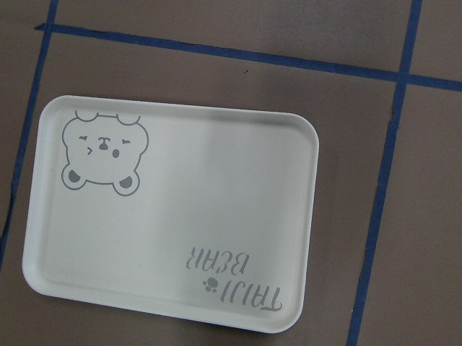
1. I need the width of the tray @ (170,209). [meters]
About 0.311 m, judging by the image.
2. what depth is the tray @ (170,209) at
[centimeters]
Looks like 36.4 cm.
